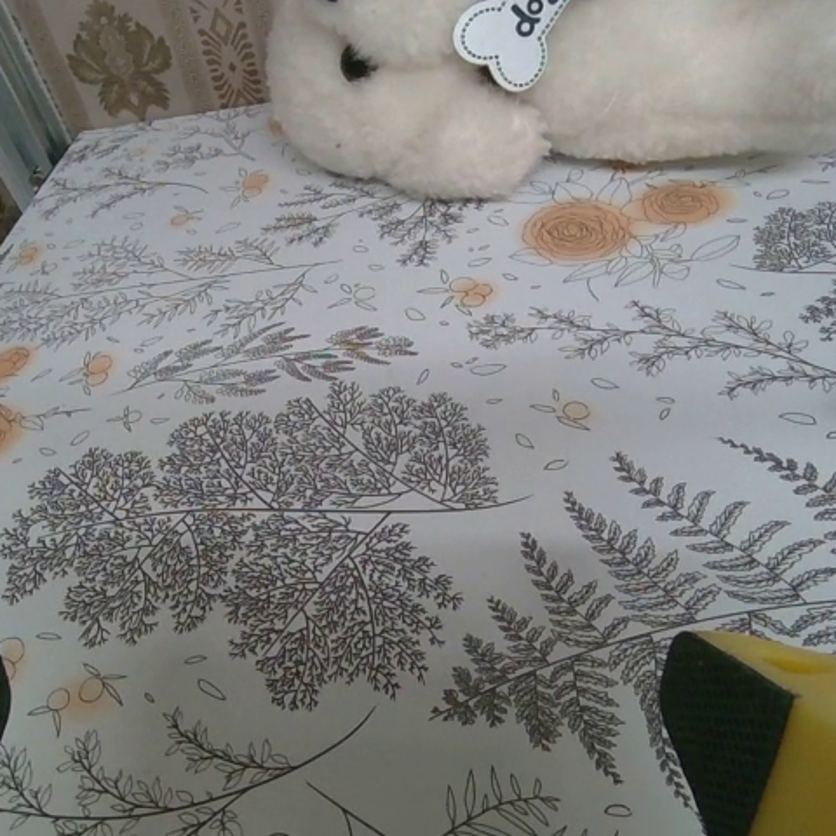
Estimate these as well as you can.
Query: Need depth of the plush toy from the camera.
Result: roughly 24.2 cm
Query: How far do the fingertips need to slide left or right to match up with the plush toy?
Result: 11.6 cm right
Query: How much higher or lower than the tool line is the plush toy, as seen by the wrist camera?
Result: 7.6 cm up
